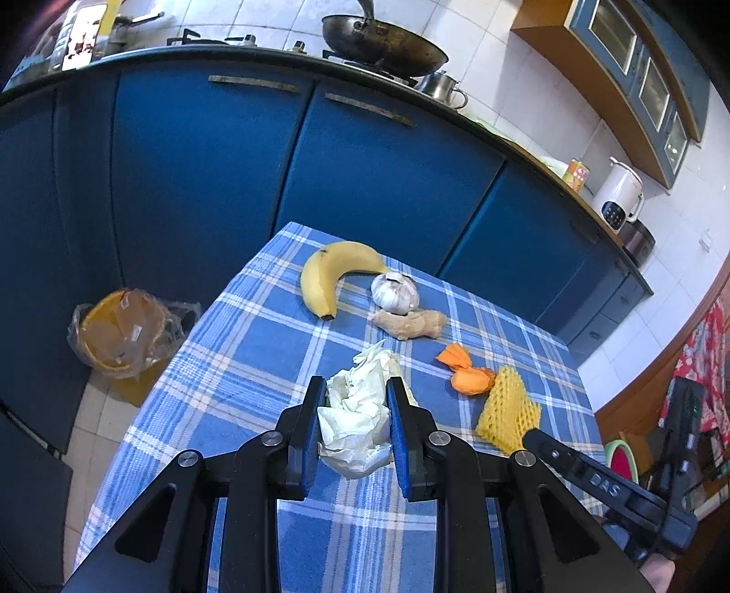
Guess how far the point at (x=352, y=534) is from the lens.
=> Approximately 14.0 centimetres.
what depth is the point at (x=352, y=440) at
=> 9.6 centimetres from the camera.
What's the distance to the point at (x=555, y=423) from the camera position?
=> It's about 28.0 centimetres away.
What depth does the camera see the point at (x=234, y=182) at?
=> Estimated at 42.8 centimetres.
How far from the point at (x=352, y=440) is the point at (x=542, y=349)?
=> Close to 42.9 centimetres.
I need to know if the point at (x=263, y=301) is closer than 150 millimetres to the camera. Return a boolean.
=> False
